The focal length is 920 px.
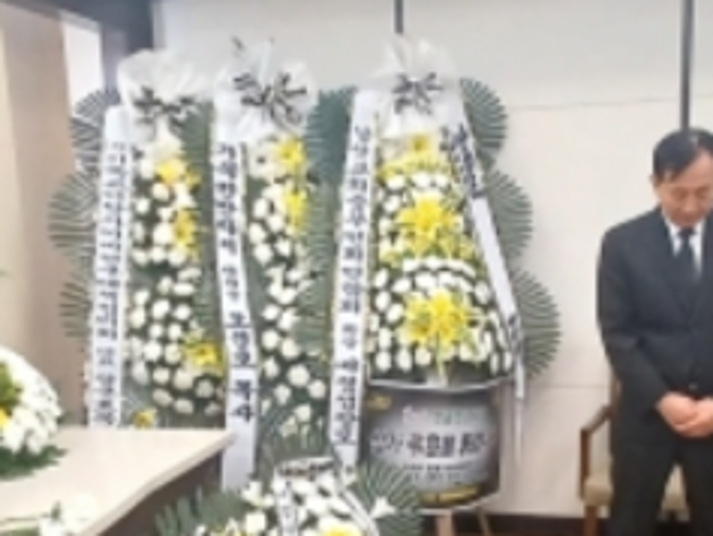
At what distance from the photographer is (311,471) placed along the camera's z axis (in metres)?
2.67

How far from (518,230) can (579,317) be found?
19.5 inches

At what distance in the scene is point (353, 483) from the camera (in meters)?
2.77

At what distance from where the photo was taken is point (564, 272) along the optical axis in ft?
13.2

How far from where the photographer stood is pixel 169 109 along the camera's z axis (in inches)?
142

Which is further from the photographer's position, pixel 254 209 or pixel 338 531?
pixel 254 209

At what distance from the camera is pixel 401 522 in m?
2.71

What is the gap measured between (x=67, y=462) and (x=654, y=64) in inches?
111

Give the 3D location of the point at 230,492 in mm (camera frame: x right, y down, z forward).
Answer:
(-349, 629, 2487)

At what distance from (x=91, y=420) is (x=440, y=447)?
4.41ft

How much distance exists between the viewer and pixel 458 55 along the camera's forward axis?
13.4 feet

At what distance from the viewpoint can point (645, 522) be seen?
2.71m

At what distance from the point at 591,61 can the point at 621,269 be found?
147 centimetres

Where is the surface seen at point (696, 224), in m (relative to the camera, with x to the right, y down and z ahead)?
(0.99, -0.11, 2.71)

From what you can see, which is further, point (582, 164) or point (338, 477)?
point (582, 164)

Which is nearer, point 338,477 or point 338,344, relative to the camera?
point 338,477

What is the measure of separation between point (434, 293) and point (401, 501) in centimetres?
95

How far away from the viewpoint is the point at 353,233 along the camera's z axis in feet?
11.6

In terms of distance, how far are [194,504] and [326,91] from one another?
207 centimetres

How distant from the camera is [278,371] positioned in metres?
3.48

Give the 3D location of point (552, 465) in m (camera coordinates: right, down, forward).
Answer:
(0.89, 0.91, 4.06)
